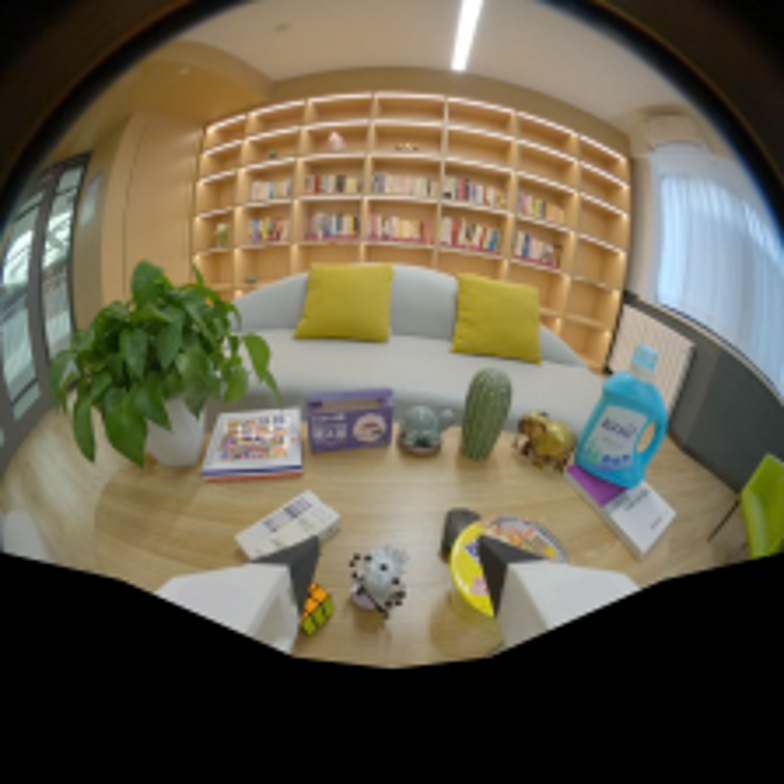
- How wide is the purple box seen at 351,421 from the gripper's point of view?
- Probably around 14.8 cm.
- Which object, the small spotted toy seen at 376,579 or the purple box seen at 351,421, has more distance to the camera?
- The purple box is deeper.
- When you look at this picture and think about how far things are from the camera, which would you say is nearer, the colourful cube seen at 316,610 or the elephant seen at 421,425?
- The colourful cube is closer to the camera.
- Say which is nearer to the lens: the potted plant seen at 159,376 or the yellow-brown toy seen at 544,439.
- That would be the potted plant.
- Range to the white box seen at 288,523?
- 38.1 cm from the camera.
